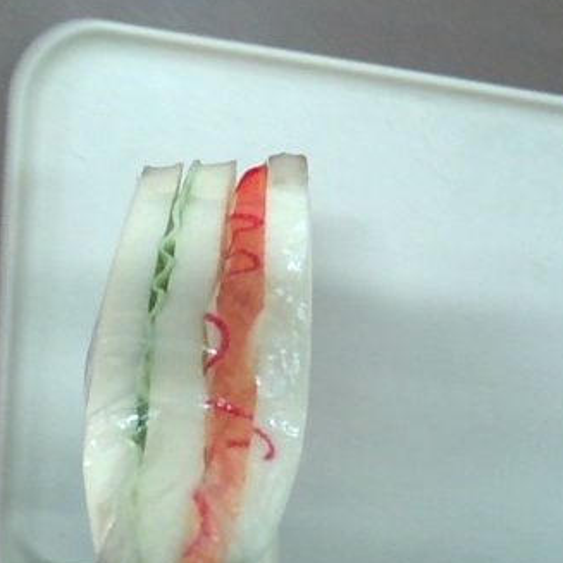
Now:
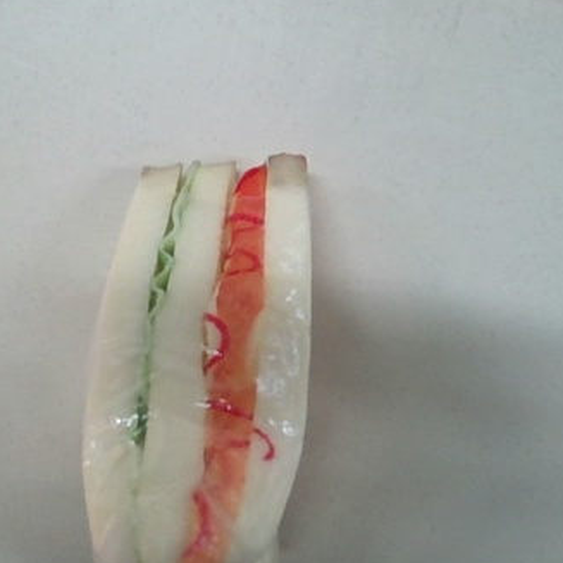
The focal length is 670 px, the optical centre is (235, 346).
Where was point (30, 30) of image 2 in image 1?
hidden
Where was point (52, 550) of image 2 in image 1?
[285, 536]
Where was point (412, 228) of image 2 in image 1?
[548, 293]
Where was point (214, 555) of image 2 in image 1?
moved
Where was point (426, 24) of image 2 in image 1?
[559, 158]
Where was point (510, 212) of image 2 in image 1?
out of view
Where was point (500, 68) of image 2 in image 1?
out of view
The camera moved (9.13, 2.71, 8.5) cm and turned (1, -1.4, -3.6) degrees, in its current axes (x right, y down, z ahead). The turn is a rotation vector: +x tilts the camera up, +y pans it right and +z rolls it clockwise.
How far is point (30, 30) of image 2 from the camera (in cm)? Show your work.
Same point in image 1: hidden, so can't triangulate
Depth by eye: about 19.5 cm
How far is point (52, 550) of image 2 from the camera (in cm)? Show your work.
Same point in image 1: (285, 536)
Lens distortion: small
With the camera's turn undone = (285, 536) rotated by (-1, 1.4, 3.6) degrees = (289, 552)
Parallax in x = 289 - 52 = 237 px
Pixels from centre = 289 - 235 = 54 px
Depth = (focal length * move right - pixels from centre * move ahead) / parallax = (670 * 9.13 - 54 * 8.5) / 237 = (6117.1 - 459) / 237 = 5658.1 / 237 = 23.9 cm
